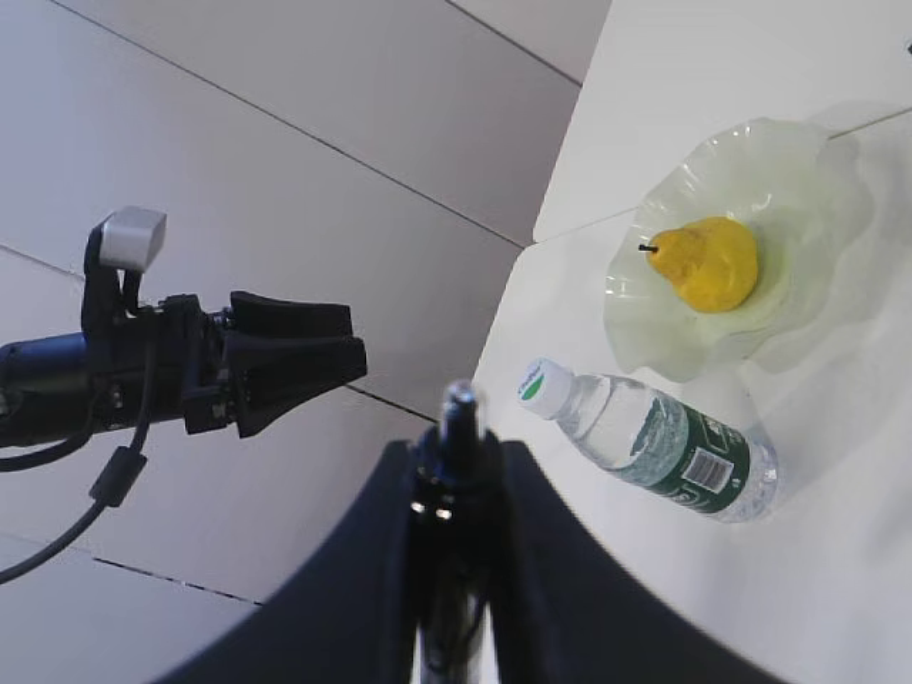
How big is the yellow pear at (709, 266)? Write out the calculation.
Real span ≈ 6.8 cm
Opposite edges: (669, 279), (757, 251)
Span in pixels = √((757 − 669)² + (279 − 251)²) = 92 px
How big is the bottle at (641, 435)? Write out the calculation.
Real span ≈ 17.7 cm
Opposite edges: (525, 377), (770, 500)
Span in pixels = √((770 − 525)² + (500 − 377)²) = 274 px
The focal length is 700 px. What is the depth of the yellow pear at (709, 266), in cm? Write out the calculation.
Depth = focal length × real span ÷ span in pixels = 700 × 6.8 ÷ 92 = 51.7 cm
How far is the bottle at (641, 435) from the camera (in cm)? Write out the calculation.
Depth = focal length × real span ÷ span in pixels = 700 × 17.7 ÷ 274 = 45.2 cm
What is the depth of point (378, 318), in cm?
136.6
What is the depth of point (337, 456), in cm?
131.3
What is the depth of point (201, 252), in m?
1.244
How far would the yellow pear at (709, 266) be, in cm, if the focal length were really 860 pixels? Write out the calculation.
Depth = focal length × real span ÷ span in pixels = 860 × 6.8 ÷ 92 = 63.6 cm
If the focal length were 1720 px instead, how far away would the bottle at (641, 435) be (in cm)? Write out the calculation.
Depth = focal length × real span ÷ span in pixels = 1720 × 17.7 ÷ 274 = 111.1 cm
